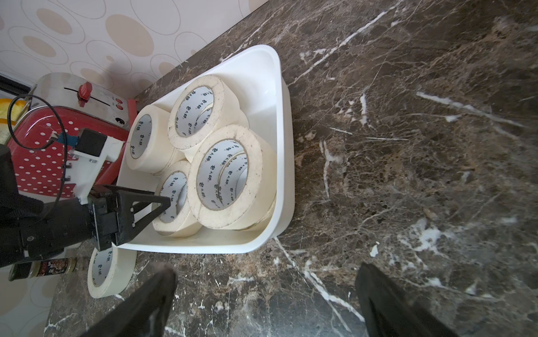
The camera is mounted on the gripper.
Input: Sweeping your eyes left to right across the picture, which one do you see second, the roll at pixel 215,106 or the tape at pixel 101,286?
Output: the roll
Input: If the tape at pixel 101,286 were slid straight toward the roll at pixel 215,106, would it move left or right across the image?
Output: right
